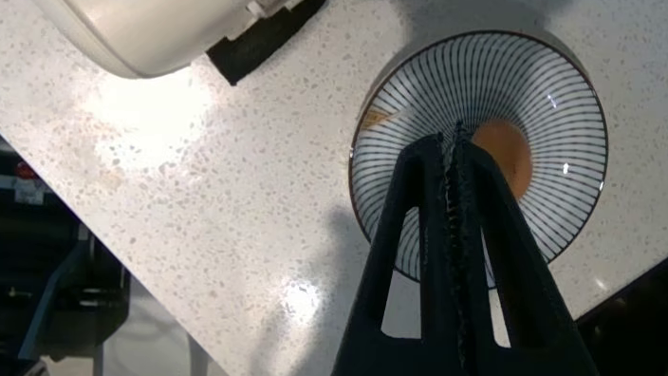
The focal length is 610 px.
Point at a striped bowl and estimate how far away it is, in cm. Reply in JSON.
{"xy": [535, 84], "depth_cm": 40.5}
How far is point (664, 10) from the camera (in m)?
0.420
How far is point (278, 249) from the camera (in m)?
0.430
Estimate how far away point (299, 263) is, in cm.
43.6
